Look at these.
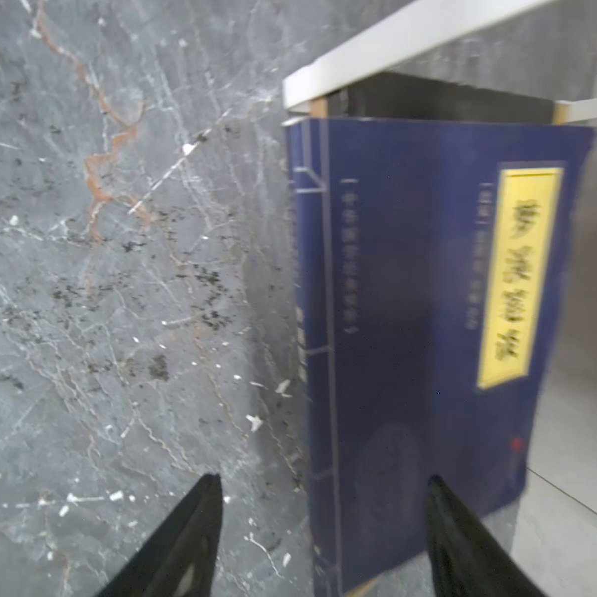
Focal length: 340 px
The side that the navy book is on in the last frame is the right.
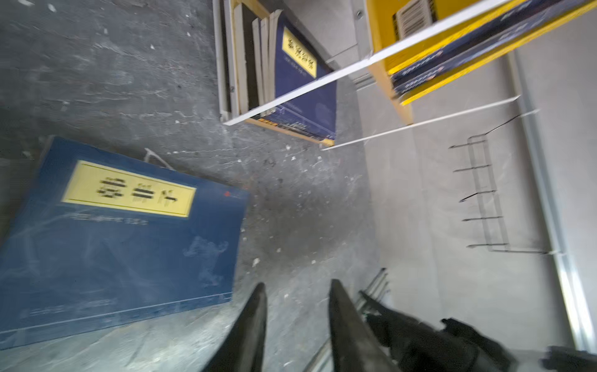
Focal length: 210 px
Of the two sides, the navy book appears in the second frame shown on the left.
